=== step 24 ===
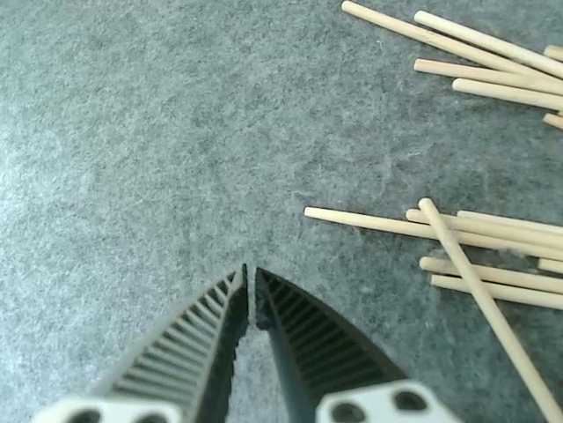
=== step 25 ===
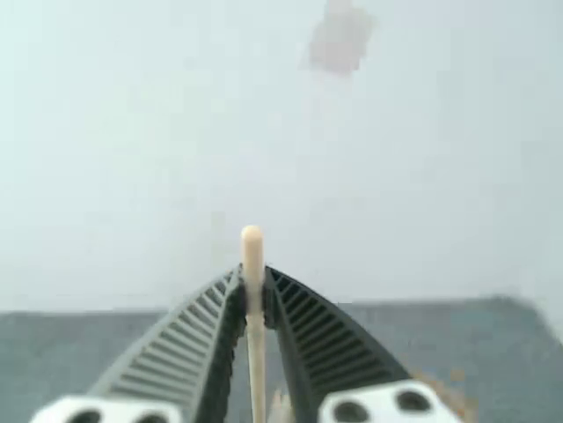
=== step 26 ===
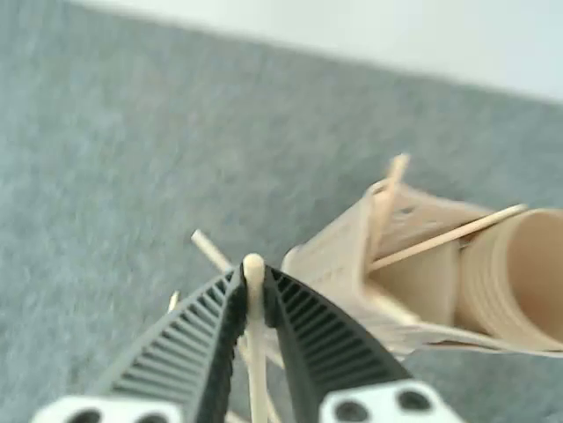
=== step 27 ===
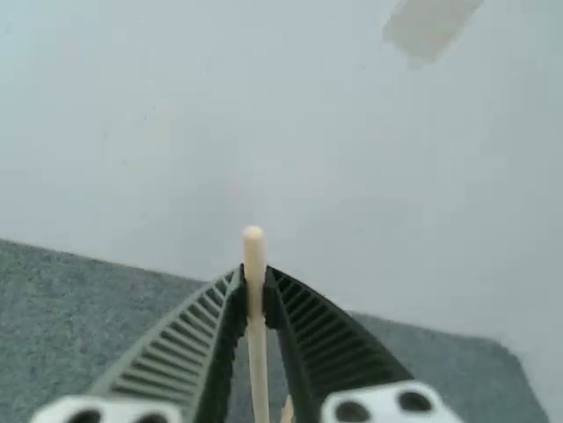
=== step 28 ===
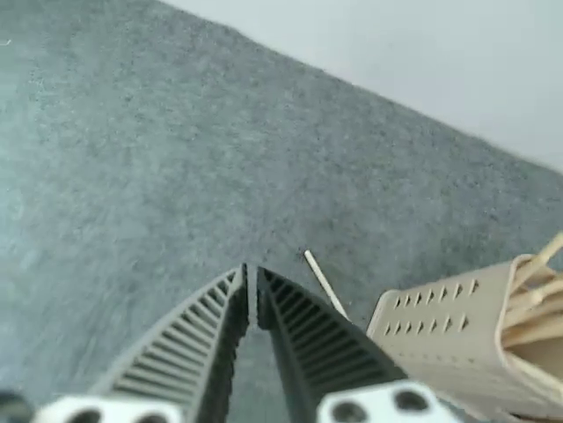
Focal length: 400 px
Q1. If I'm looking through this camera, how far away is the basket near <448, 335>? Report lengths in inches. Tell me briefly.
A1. The basket near <448, 335> is at a depth of 10.2 in.

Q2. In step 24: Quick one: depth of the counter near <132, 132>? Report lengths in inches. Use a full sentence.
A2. The camera sees the counter near <132, 132> at a depth of 9.4 in.

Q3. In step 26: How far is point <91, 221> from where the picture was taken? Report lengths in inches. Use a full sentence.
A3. Seen from the camera, point <91, 221> lies at a depth of 12.9 in.

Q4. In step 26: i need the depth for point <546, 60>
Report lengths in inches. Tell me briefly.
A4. The range from the camera to point <546, 60> is 18.0 in.

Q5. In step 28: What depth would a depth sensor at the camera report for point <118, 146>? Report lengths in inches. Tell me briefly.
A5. The camera is separated from point <118, 146> by 14.0 in.

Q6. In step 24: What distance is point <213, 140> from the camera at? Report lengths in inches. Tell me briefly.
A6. Looking through the camera, point <213, 140> is about 8.7 in away.

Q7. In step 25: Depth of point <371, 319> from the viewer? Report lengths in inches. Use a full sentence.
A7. The estimated depth of point <371, 319> from the camera is 24.2 in.

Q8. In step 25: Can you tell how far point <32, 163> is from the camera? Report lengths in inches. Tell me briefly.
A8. Along the camera's viewing axis, point <32, 163> is 15.1 in out.

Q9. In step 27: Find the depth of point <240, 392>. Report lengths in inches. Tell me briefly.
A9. The distance between the lens and point <240, 392> is 16.2 in.

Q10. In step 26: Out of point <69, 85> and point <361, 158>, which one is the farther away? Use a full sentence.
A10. Of point <69, 85> and point <361, 158>, the camera is farther from point <361, 158>.

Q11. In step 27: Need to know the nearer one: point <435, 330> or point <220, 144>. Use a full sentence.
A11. Of point <435, 330> and point <220, 144>, nearest the camera position is point <220, 144>.

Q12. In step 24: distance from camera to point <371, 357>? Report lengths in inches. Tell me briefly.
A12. The camera's distance to point <371, 357> comes out to 3.5 in.

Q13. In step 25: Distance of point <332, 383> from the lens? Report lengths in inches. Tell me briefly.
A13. Looking through the camera, point <332, 383> is about 3.3 in away.

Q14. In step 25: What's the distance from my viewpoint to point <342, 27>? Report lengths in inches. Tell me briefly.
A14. Judging by eye, point <342, 27> is 15.2 in from the camera.

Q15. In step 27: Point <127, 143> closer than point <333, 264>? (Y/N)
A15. Y

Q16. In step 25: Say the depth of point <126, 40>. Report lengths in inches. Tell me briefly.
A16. The camera's distance to point <126, 40> comes out to 13.5 in.

